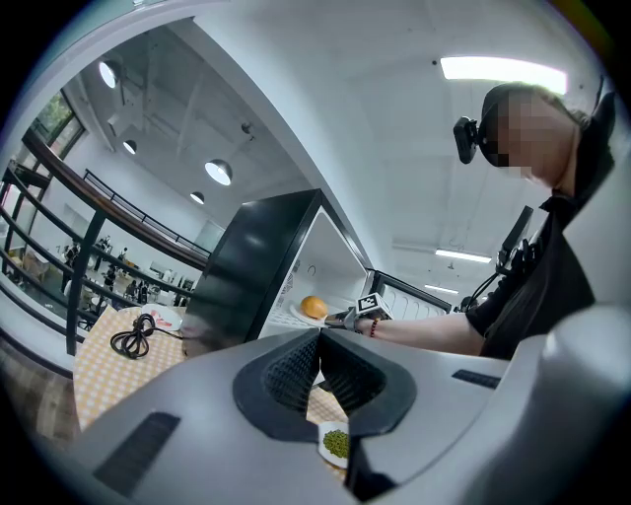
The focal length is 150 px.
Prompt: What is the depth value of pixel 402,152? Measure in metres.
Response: 2.08 m

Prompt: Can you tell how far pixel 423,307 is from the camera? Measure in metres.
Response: 0.52 m

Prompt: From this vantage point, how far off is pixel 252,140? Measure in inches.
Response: 93 in

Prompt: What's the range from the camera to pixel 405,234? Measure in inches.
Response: 148 in

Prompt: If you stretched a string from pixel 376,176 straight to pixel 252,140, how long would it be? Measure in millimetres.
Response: 2511 mm

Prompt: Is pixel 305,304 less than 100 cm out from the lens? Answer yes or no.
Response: yes

